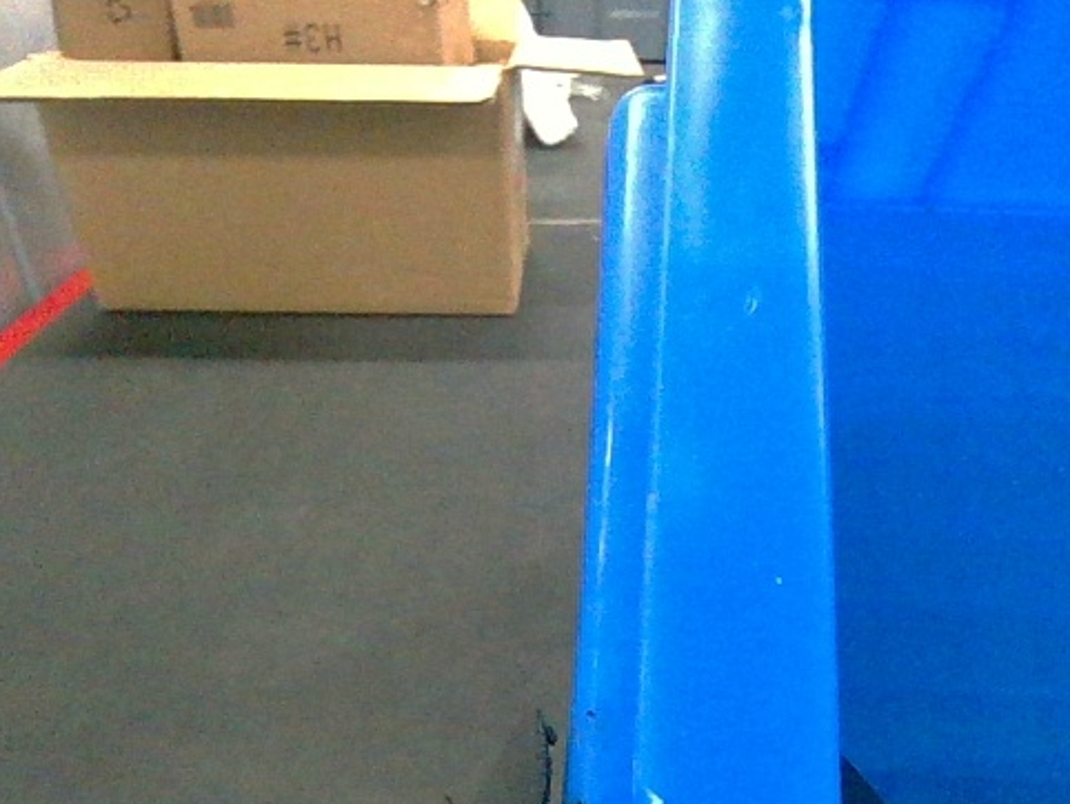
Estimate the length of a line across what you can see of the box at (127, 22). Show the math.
Actual size ≈ 11.5 cm
Opposite edges: (56, 22), (172, 22)
Size in pixels = 172 - 56 = 116 px
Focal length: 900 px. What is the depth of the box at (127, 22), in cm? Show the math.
Depth = focal length * actual size / size in pixels = 900 * 11.5 / 116 = 89.2 cm
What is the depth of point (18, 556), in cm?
63.2
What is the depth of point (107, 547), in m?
0.64
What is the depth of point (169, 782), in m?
0.47
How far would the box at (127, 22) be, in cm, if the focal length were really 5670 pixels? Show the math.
Depth = focal length * actual size / size in pixels = 5670 * 11.5 / 116 = 562.1 cm
